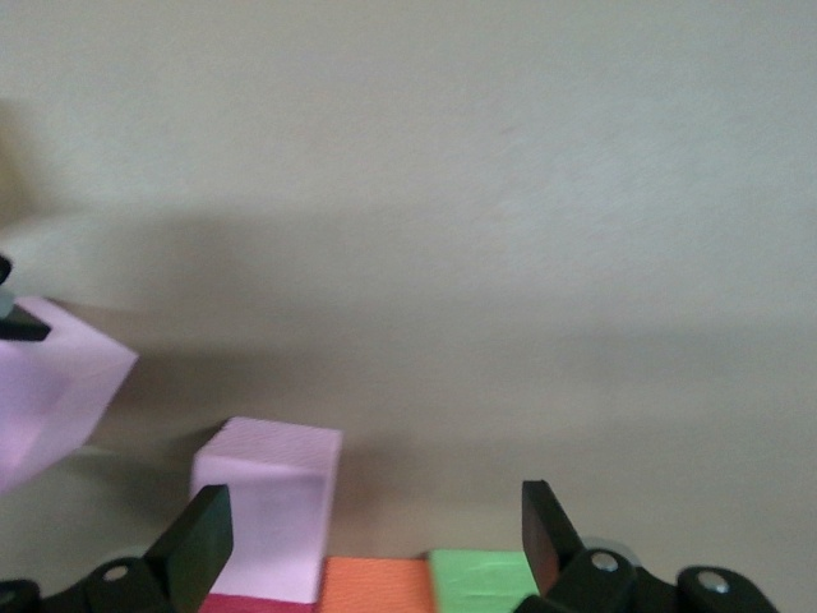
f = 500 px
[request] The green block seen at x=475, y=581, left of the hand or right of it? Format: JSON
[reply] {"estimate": "right"}
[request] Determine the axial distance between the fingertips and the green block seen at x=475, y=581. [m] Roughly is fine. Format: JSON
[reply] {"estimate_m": 0.09}
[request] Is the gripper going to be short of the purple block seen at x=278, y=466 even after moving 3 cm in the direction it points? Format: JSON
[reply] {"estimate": true}
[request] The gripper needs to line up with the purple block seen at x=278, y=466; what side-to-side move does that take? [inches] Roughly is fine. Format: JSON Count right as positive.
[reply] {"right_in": -2}
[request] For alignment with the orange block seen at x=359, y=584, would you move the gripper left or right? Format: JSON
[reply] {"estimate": "left"}
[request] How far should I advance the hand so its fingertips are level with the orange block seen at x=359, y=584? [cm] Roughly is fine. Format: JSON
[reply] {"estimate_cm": 9}
